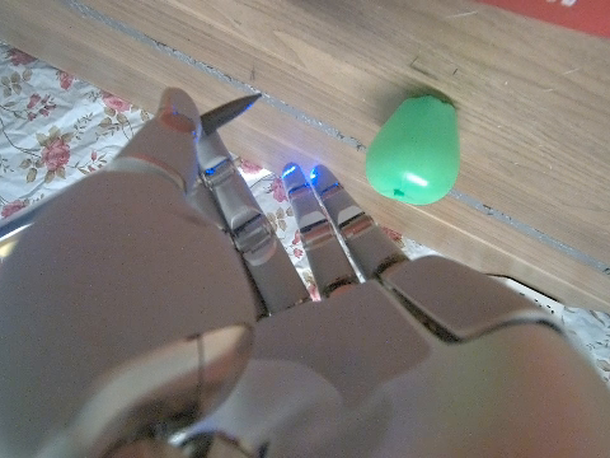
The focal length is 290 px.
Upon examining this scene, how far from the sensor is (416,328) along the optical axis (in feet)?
0.206

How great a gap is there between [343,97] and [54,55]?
1.757ft

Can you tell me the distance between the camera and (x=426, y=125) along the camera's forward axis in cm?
21.4

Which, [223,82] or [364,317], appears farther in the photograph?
[223,82]

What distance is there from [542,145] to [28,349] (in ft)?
0.992

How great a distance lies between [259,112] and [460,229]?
342 millimetres

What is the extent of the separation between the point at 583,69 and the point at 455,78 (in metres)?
0.064

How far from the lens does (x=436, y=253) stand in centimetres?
63.9

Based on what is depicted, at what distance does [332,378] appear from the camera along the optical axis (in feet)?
0.183

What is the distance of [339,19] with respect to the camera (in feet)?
0.648

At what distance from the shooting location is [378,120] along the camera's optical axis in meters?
0.283

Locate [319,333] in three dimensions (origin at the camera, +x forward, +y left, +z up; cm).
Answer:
(6.4, -0.3, -2.2)

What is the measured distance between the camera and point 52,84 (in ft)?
1.752

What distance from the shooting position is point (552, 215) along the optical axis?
31.7 cm

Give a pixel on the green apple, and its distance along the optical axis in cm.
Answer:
(414,150), 20.9 cm

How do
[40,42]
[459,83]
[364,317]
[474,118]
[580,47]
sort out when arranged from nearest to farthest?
[364,317] < [580,47] < [459,83] < [474,118] < [40,42]

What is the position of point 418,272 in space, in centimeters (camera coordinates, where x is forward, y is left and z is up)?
(8.0, -3.1, -1.1)

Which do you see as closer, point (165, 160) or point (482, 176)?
point (165, 160)
